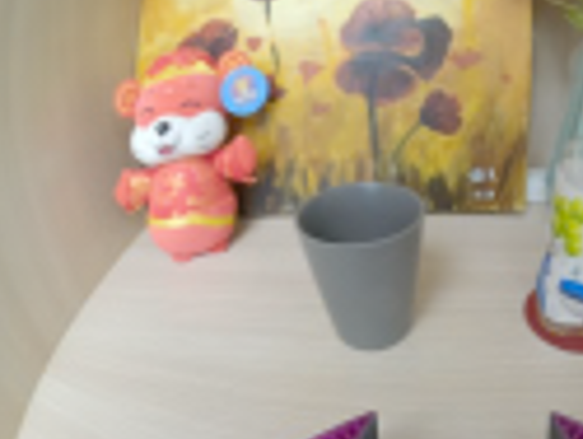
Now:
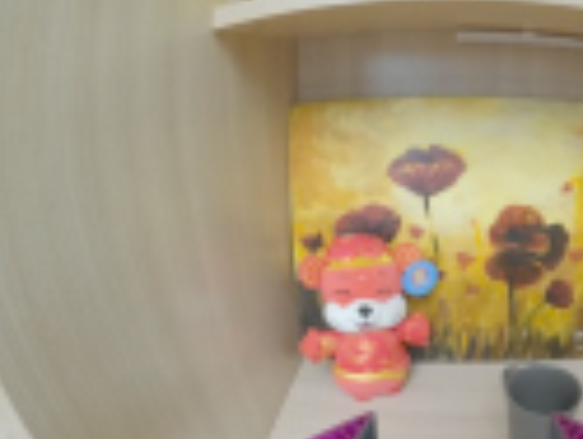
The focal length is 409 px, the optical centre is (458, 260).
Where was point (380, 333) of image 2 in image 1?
[187, 162]
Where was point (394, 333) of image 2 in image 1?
[208, 164]
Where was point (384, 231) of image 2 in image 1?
[219, 47]
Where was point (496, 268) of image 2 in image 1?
[351, 77]
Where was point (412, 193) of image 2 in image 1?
[253, 0]
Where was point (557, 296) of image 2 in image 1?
[438, 116]
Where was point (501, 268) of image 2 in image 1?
[357, 77]
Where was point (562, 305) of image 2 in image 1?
[446, 130]
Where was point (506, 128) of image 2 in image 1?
out of view
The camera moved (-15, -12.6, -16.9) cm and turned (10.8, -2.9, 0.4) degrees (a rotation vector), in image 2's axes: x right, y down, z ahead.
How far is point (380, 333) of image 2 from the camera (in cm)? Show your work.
Match in image 1: (187, 162)
Lens distortion: too large to triangulate
Depth ≈ 53.2 cm
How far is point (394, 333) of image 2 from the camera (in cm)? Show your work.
Match in image 1: (208, 164)
Lens distortion: too large to triangulate
Depth ≈ 54.7 cm
